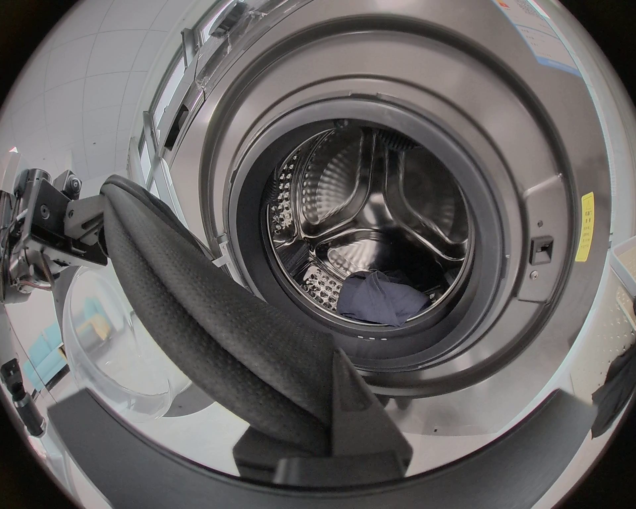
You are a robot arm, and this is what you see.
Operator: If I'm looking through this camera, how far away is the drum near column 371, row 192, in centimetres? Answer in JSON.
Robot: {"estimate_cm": 38.1}
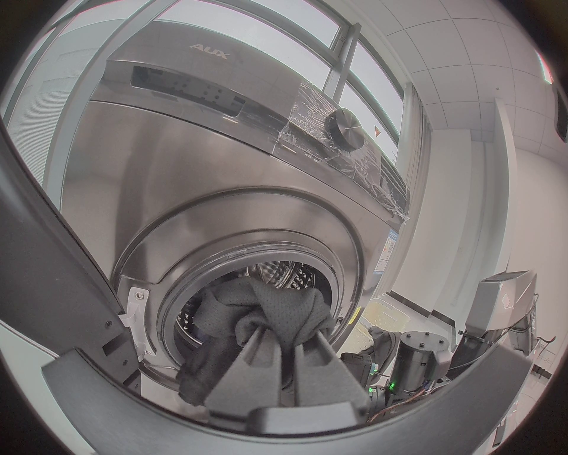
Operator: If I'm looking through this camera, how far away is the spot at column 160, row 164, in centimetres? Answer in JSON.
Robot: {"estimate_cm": 10.8}
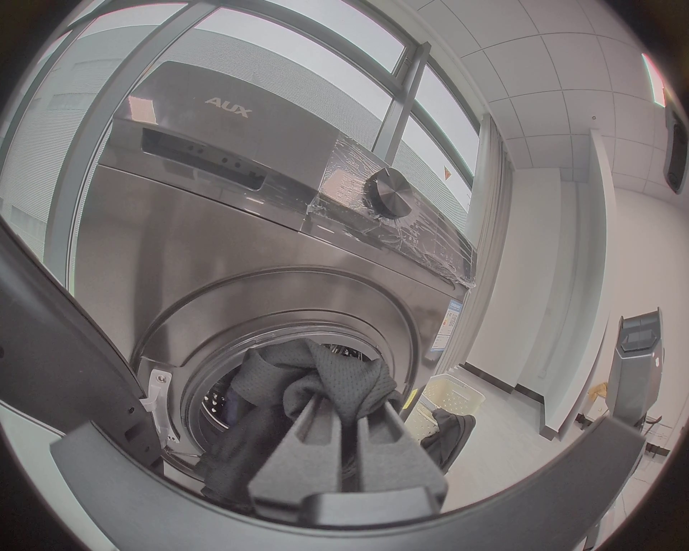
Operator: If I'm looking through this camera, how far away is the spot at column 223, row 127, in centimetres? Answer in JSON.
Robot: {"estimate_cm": 11.0}
